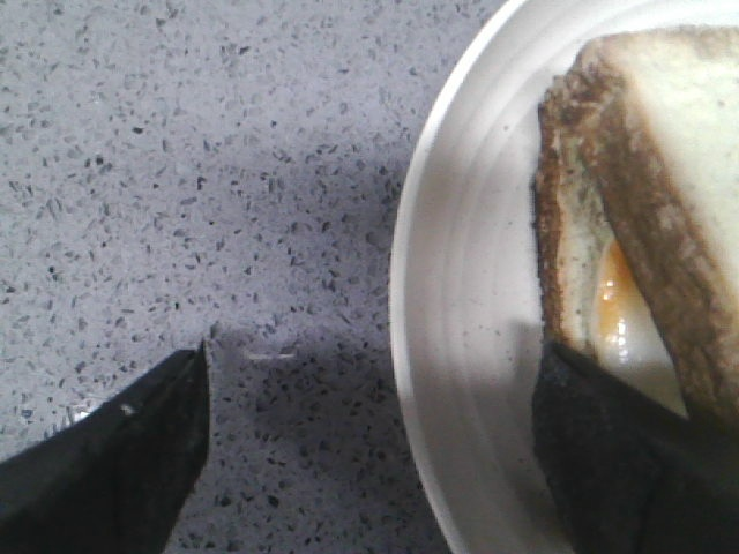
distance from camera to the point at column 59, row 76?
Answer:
14.5 cm
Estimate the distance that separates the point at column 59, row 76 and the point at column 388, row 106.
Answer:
8.4 cm
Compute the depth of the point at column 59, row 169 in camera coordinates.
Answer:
14.1 cm
